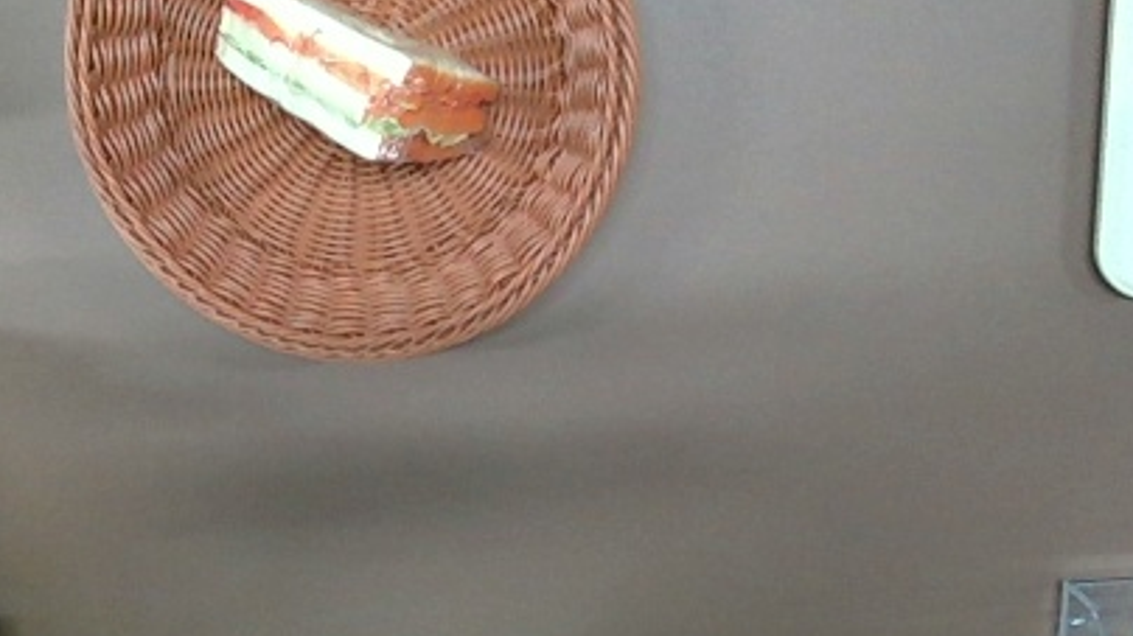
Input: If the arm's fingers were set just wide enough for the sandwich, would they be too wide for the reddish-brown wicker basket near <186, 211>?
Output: no
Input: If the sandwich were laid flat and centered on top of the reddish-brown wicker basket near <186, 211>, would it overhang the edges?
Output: no
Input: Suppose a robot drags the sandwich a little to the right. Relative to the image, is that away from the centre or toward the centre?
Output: toward the centre
